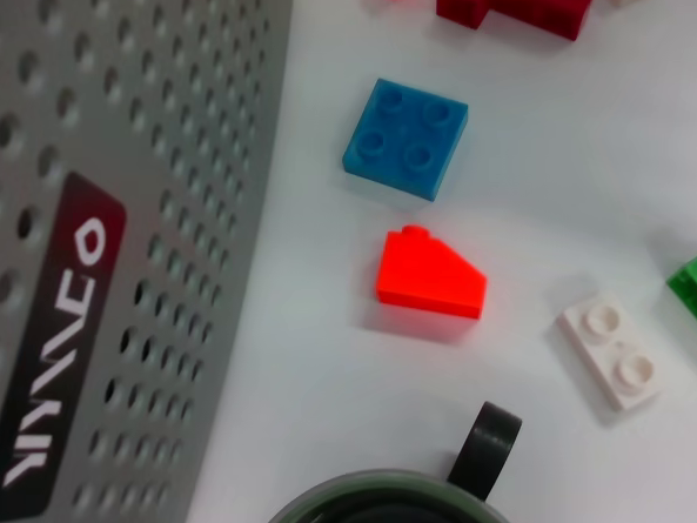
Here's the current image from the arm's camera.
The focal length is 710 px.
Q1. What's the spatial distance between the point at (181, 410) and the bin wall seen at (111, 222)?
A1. 67 millimetres

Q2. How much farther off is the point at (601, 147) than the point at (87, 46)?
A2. 114 millimetres

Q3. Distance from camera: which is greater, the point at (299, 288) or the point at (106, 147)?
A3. the point at (299, 288)

